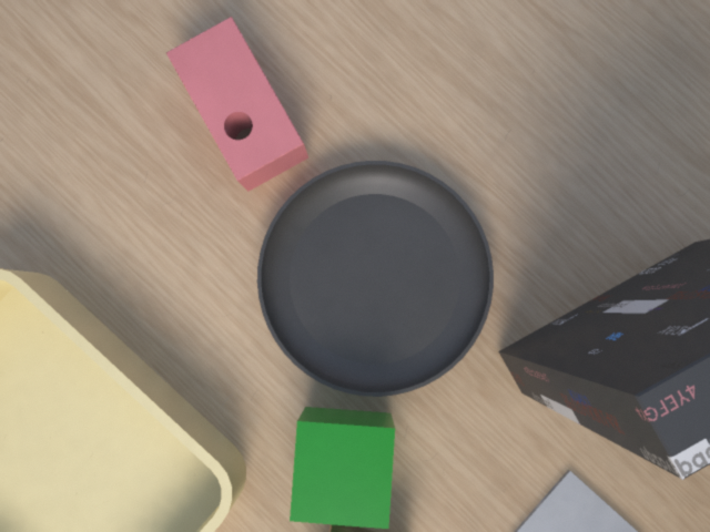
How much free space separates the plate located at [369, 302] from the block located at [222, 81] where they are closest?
1.6 centimetres
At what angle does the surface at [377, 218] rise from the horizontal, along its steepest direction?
0 degrees
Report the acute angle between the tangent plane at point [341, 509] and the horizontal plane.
0 degrees
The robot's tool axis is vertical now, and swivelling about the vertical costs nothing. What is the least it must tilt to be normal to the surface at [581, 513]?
0 degrees
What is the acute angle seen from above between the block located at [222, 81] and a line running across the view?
61 degrees
